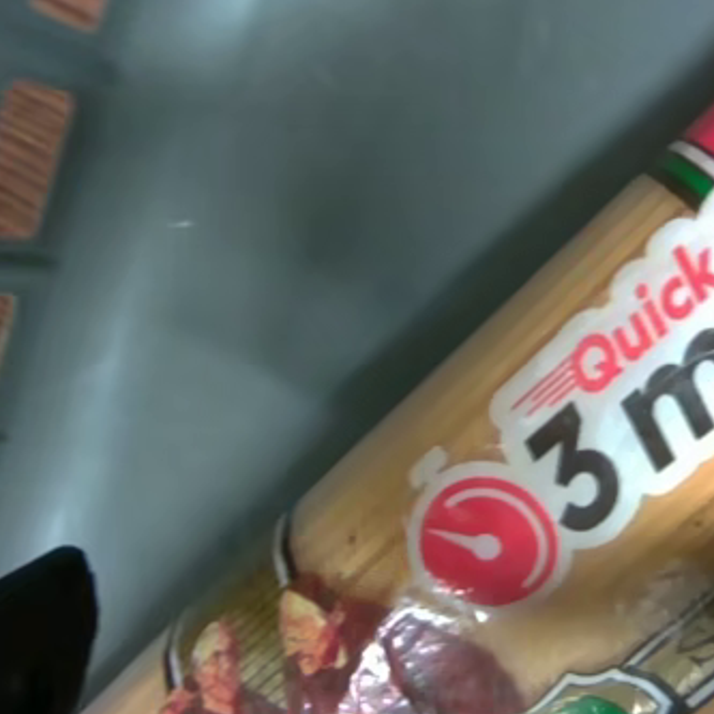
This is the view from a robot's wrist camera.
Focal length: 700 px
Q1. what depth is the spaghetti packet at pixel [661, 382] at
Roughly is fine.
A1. 8 cm

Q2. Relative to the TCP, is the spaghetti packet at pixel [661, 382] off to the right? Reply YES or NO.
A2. YES

